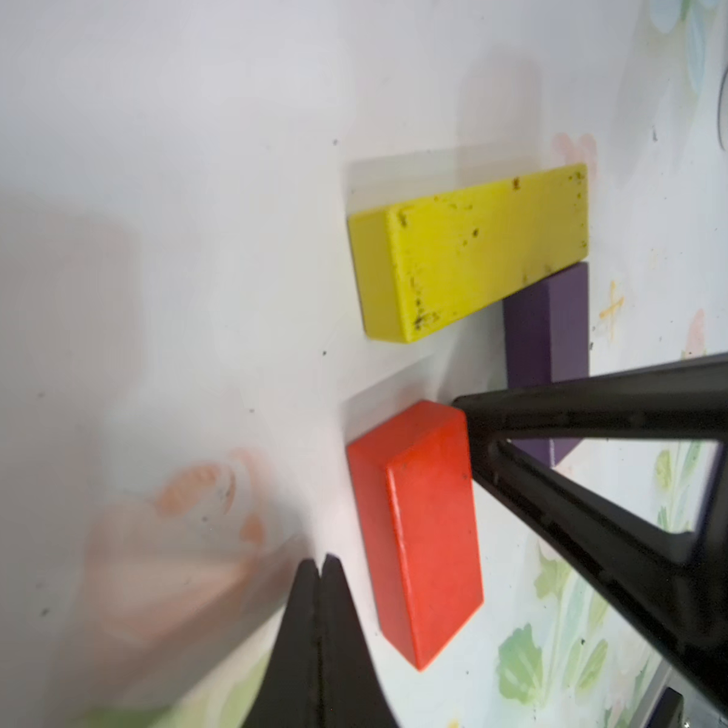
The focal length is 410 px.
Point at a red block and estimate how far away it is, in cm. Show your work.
Location: (411, 458)
Opposite edges: (401, 412), (445, 645)
Size in the image = sqrt((445 - 401)^2 + (645 - 412)^2) = 237 px
Actual size ≈ 6.0 cm
Depth = focal length * actual size / size in the image = 410 * 6.0 / 237 = 10.4 cm
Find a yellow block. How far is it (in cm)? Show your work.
Location: (448, 251)
Opposite edges: (462, 190), (488, 304)
Size in the image = sqrt((488 - 462)^2 + (304 - 190)^2) = 117 px
Actual size ≈ 2.8 cm
Depth = focal length * actual size / size in the image = 410 * 2.8 / 117 = 9.8 cm
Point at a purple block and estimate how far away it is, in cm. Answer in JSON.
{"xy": [545, 312], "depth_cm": 12.5}
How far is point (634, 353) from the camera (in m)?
0.21
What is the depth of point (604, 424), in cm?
9.9
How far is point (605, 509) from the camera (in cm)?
10.7
